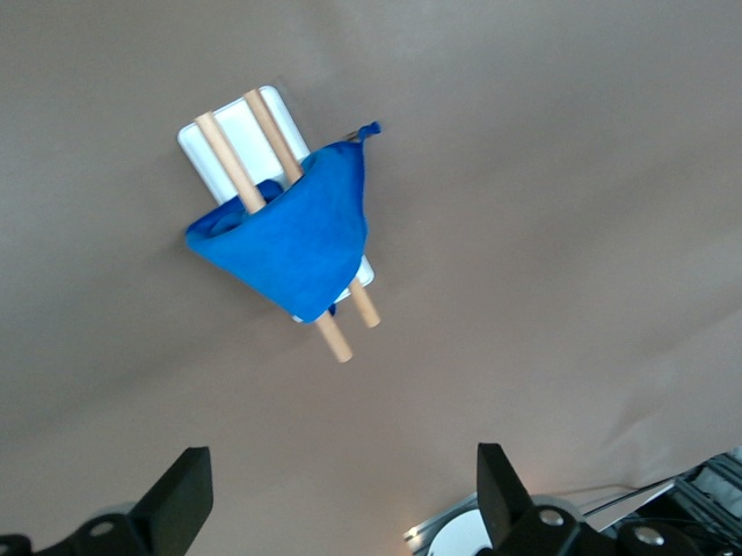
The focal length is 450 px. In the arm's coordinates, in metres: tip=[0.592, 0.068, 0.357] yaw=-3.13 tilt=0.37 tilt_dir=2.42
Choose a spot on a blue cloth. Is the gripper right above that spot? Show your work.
Blue cloth: pixel (297, 249)
Going straight down, the gripper lands at: (284, 275)
Offset right in the image: about 0.011 m
Offset up in the image: about 0.021 m
Image right, in the arm's axes = (cos(yaw), sin(yaw)) = (cos(-3.13), sin(-3.13)) = (-1.000, -0.012)
Image up, in the arm's axes = (-sin(yaw), cos(yaw)) = (0.012, -1.000)
Move = offset right * image right + offset up * image up = 0.011 * (-1.000, -0.012) + 0.021 * (0.012, -1.000) = (-0.011, -0.021) m
Target = tip + move = (0.592, 0.068) + (-0.011, -0.021) = (0.581, 0.047) m
Distance to move = sqrt((-0.011)^2 + (-0.021)^2) = 0.024 m
Lined up (within 0.02 m)? 0.024 >= 0.02, so no
